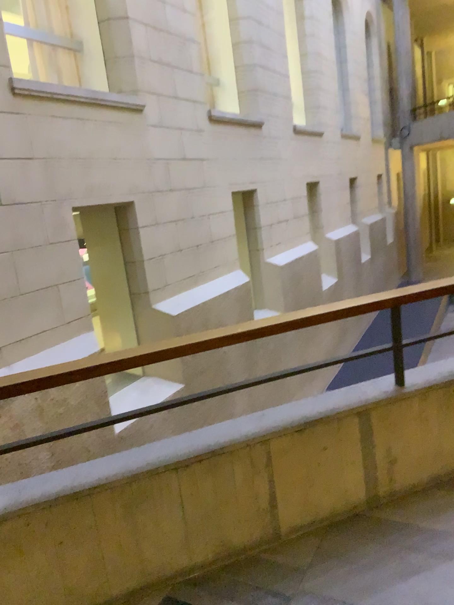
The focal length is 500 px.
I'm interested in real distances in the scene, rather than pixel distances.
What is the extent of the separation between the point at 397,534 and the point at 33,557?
4.65 ft

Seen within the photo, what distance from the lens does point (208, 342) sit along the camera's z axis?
1.96 metres

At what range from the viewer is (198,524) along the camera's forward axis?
6.51 ft

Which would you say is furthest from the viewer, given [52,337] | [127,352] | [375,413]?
[52,337]

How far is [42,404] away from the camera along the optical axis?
432 cm

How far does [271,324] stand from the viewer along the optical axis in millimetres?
2029

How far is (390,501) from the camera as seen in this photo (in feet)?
7.52

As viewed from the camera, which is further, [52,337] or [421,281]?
[52,337]

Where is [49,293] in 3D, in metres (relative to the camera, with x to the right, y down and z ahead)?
(-1.69, -0.03, 4.82)

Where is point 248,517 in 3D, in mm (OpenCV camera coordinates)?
(91, 909, 2059)

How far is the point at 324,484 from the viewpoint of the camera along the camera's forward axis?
85.5 inches

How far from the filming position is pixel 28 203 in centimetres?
464

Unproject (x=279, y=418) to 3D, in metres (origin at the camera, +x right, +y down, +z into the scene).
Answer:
(0.23, 0.53, 2.17)

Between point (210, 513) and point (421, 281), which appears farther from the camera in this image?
point (421, 281)

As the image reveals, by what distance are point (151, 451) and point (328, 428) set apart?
29.5 inches

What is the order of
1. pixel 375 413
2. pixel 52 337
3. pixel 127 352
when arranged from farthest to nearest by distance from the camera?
pixel 52 337 → pixel 375 413 → pixel 127 352

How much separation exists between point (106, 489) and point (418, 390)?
4.74 feet

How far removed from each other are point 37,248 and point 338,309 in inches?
136

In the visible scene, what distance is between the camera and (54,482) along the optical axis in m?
1.86

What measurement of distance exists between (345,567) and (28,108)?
4414mm

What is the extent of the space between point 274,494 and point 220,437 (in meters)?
0.33

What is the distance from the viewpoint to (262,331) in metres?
2.01
